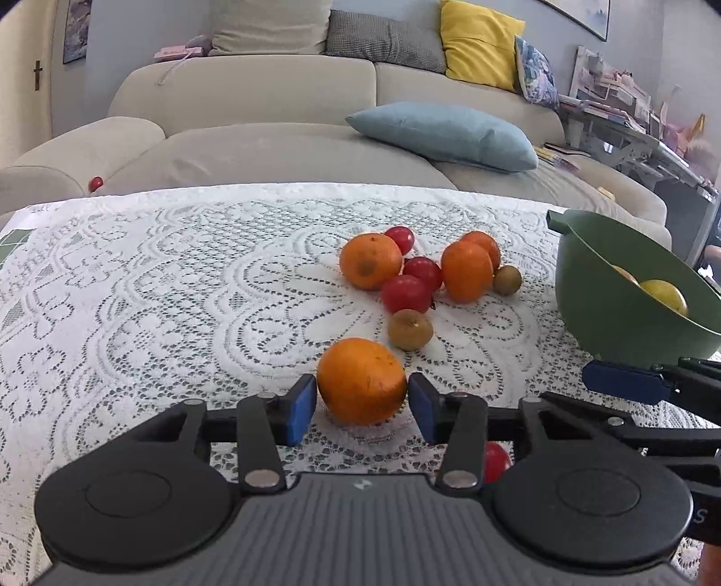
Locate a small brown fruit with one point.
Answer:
(410,329)

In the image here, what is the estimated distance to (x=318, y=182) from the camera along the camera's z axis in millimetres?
501

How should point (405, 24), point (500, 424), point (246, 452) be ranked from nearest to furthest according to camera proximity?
point (246, 452), point (500, 424), point (405, 24)

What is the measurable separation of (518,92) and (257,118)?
1.15 metres

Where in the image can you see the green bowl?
(609, 311)

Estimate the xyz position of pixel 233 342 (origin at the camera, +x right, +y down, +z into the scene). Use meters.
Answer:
(-0.082, 0.026, 0.201)

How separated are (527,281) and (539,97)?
4.620 ft

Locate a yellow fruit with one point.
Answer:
(666, 295)

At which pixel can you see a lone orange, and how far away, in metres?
(361,381), 0.137 metres

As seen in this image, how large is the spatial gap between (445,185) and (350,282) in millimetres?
458

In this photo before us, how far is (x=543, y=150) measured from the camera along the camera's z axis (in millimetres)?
1059

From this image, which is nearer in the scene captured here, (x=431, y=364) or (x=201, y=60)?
(x=431, y=364)

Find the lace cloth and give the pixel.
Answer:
(158,293)

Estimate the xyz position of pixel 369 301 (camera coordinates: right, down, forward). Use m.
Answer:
(0.005, 0.000, 0.251)

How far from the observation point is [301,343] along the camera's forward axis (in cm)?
20.9

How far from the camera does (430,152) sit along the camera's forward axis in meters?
0.72

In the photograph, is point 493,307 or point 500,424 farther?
point 493,307

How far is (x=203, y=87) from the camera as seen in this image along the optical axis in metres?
0.89

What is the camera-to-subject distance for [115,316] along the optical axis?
20.1cm

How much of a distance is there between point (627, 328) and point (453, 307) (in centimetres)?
13.7

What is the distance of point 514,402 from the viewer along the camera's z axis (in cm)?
18.7

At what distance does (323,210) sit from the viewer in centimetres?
38.6
